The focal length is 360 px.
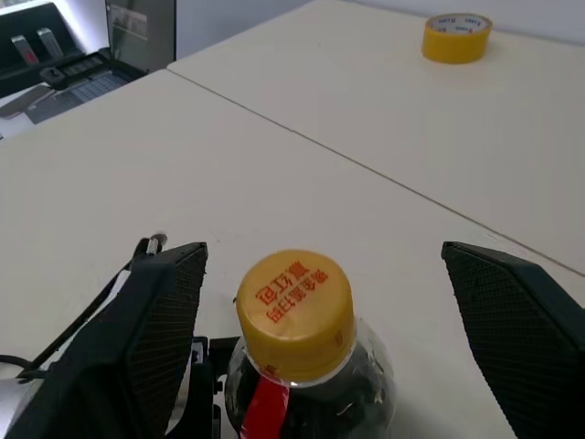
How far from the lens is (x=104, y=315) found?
6.4 centimetres

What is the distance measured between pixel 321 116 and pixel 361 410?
36.8cm

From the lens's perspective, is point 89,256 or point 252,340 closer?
point 252,340

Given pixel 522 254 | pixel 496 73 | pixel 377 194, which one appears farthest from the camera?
pixel 496 73

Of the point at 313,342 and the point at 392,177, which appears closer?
the point at 313,342

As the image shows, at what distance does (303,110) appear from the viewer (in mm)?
443

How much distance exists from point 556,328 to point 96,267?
0.33 metres

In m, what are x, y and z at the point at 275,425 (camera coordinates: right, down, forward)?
(-0.004, 0.058, 0.101)

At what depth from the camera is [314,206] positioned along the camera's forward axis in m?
0.33

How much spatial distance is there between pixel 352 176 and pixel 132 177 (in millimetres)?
233

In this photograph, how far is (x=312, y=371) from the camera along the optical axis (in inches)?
3.57

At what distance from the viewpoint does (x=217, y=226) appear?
0.33 m

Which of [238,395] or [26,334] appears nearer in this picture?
[238,395]

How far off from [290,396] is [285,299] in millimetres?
32

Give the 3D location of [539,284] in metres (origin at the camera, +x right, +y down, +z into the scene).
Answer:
(0.050, 0.013, 0.071)

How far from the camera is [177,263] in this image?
3.20 inches

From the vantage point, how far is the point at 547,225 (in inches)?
11.11

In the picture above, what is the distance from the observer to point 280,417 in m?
0.10

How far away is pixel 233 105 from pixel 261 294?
1.392 ft

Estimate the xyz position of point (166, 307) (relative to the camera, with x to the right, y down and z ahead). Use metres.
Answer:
(-0.025, 0.018, 0.072)

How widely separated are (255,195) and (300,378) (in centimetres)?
26.6

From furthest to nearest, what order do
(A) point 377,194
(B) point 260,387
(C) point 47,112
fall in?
(C) point 47,112
(A) point 377,194
(B) point 260,387

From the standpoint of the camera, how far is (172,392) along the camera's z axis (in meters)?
0.07
